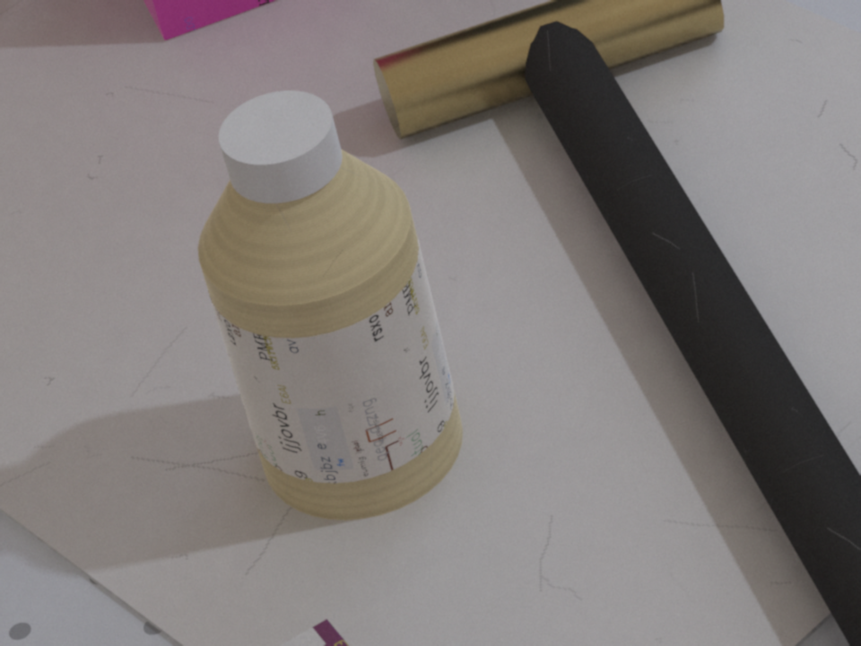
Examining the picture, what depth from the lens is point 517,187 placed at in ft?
2.921

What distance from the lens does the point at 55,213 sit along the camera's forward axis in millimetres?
922

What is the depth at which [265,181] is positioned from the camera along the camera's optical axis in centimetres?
73.4

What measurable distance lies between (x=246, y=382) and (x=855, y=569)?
0.173 metres

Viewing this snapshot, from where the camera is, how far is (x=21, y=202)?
93.0 centimetres

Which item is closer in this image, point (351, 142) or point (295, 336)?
point (295, 336)

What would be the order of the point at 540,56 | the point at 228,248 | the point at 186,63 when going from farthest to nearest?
1. the point at 186,63
2. the point at 540,56
3. the point at 228,248

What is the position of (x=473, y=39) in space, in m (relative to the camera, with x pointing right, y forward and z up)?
(0.013, 0.907, 0.090)

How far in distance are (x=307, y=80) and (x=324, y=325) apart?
218mm

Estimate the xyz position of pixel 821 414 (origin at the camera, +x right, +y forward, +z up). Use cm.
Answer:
(10.5, 76.8, -2.4)

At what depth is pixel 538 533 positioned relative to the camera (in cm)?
78.1

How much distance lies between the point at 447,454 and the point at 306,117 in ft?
0.374

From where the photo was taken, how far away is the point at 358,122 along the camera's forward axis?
929 mm

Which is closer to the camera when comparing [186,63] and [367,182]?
[367,182]

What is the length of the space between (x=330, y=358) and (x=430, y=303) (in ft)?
0.122

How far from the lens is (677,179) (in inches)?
33.47

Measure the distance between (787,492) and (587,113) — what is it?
17.1 centimetres

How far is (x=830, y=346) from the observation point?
81.4cm

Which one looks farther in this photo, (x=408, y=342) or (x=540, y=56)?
(x=540, y=56)

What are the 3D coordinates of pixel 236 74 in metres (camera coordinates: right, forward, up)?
(-0.065, 0.960, 0.083)

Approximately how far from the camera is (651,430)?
802mm

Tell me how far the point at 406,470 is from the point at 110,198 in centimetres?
18.3

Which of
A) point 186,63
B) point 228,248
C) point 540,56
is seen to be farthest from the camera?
point 186,63
